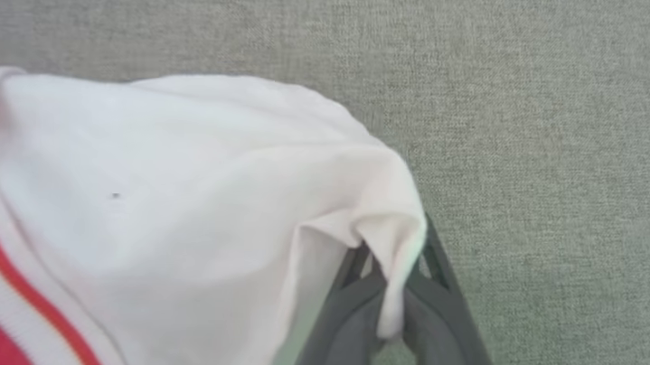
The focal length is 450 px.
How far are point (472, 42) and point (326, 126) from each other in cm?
8.4

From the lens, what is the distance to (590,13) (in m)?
0.18

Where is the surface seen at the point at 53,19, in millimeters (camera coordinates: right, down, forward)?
(-101, -61, 176)

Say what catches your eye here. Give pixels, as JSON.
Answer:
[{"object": "garment", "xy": [173, 198]}]

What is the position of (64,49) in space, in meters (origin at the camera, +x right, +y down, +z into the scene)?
(-0.094, -0.049, 0.172)

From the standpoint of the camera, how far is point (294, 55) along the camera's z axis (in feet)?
0.56

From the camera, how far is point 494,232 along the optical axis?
0.15 meters

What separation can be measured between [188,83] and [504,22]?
12.7 centimetres

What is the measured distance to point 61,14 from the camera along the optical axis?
17.6cm

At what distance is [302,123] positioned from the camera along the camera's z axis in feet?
0.42

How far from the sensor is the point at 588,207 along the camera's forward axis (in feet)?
0.51

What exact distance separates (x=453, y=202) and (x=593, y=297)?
0.06 meters

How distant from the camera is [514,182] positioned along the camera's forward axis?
0.517 ft

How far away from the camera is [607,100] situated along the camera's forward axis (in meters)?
0.17

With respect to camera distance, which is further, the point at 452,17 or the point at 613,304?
the point at 452,17

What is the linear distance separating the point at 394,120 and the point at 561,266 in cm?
7.9
